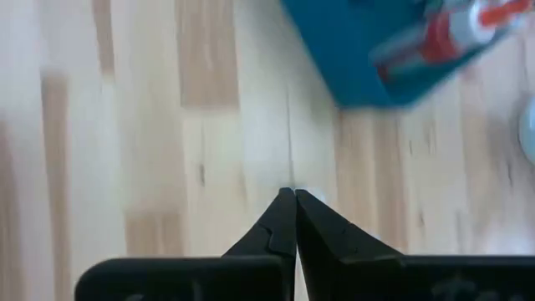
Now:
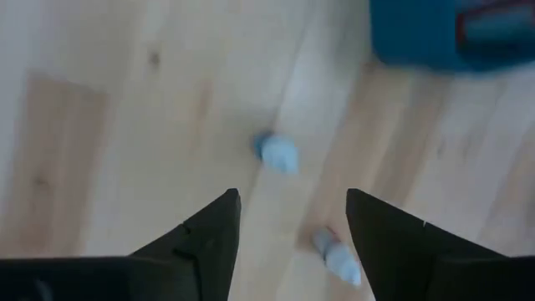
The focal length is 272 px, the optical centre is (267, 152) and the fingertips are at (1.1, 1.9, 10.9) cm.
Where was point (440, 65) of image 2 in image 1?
[380, 103]
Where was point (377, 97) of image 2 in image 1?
[352, 134]
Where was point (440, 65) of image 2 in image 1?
[380, 103]
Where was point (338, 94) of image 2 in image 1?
[327, 142]
